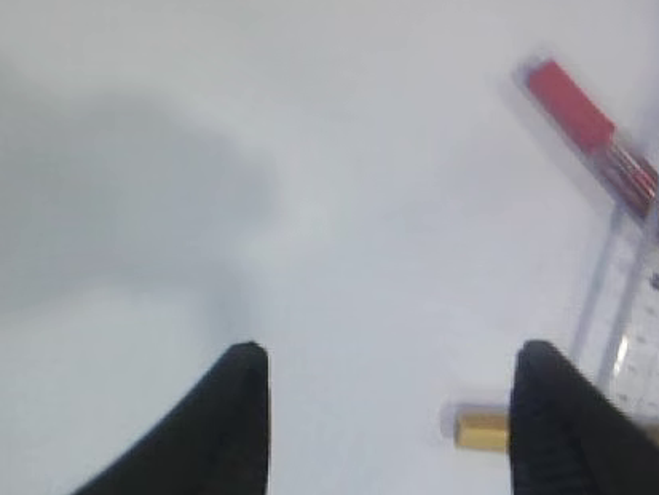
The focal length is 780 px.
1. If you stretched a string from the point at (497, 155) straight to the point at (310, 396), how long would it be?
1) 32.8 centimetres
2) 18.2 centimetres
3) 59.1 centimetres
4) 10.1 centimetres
4) 10.1 centimetres
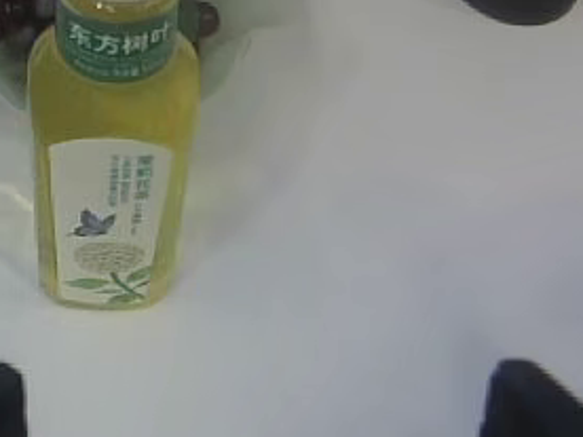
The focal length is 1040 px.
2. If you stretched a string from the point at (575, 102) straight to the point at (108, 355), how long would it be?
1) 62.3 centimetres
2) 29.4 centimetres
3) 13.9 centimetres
2) 29.4 centimetres
